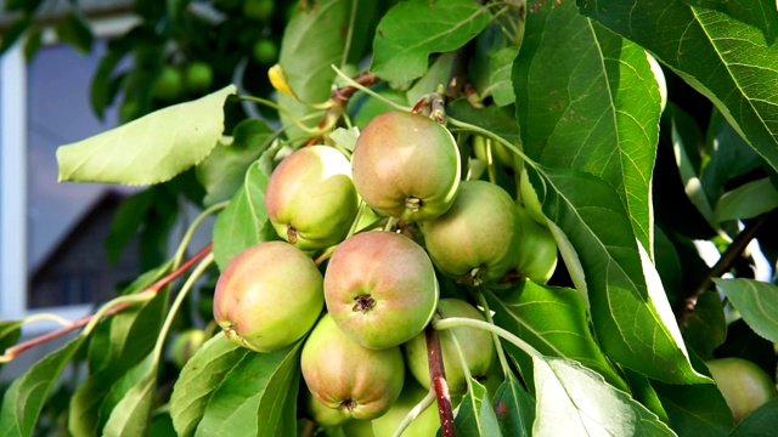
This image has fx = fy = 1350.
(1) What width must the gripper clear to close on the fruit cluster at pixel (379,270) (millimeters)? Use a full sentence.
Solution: For the fruit cluster at pixel (379,270), the width is 108 millimeters.
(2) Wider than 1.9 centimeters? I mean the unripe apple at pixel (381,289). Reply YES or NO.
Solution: YES
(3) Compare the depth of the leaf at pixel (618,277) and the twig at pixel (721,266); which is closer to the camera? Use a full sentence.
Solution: Checking the leaf at pixel (618,277) against the twig at pixel (721,266), the one with less depth is the leaf.
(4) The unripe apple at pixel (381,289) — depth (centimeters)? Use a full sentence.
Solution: In camera coordinates, the unripe apple at pixel (381,289) has a depth of 46.0 centimeters.
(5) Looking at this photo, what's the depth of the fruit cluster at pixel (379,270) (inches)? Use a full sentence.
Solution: Measured from the camera, the fruit cluster at pixel (379,270) is 18.1 inches away.
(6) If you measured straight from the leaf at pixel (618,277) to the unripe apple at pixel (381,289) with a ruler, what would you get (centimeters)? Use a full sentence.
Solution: The straight-line distance between the leaf at pixel (618,277) and the unripe apple at pixel (381,289) is 8.8 centimeters.
